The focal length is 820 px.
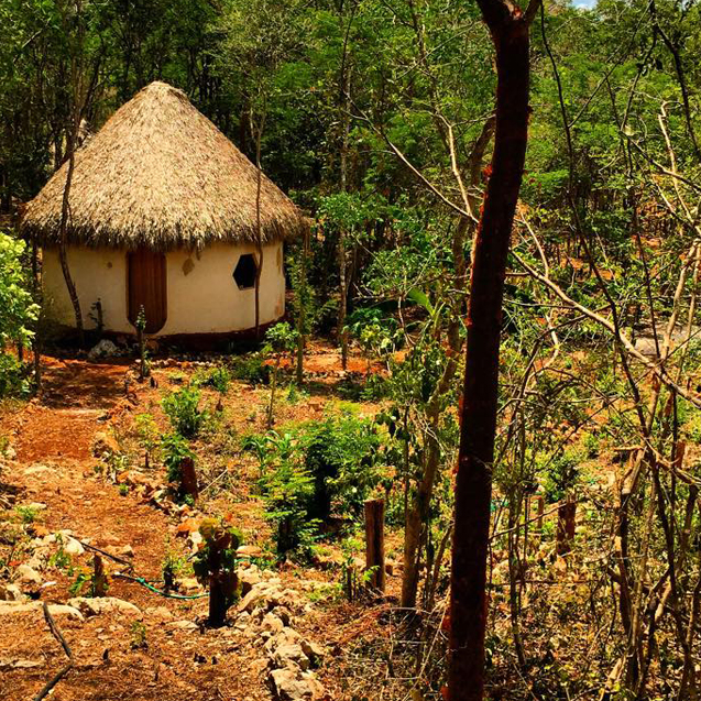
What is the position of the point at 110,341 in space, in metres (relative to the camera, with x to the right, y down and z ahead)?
(-4.02, -0.15, 13.52)

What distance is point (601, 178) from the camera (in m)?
15.0

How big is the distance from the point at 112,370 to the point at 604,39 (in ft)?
42.8

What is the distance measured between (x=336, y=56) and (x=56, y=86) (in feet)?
27.5

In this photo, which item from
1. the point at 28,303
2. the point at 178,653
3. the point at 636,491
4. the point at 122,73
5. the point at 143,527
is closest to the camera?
the point at 636,491

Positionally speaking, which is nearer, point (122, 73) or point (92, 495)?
point (92, 495)

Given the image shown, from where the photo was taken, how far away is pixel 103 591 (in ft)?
17.6

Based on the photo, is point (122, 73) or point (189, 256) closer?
point (189, 256)

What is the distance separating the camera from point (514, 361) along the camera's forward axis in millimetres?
3734

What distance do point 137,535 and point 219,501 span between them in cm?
94

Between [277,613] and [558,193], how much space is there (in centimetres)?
1306

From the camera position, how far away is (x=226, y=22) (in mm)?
16816

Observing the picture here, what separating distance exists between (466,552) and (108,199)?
39.9 ft

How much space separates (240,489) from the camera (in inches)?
298

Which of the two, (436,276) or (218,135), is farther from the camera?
(218,135)

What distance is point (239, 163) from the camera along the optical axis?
1519 cm

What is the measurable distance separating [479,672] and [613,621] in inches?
27.8

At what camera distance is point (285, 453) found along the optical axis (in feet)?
22.6

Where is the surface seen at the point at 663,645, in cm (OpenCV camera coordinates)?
(130, 123, 354)

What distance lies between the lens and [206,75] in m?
22.6

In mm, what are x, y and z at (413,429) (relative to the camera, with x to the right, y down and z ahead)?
(341, 433, 4528)

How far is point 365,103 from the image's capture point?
1465cm

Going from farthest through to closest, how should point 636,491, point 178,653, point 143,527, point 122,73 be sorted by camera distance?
1. point 122,73
2. point 143,527
3. point 178,653
4. point 636,491
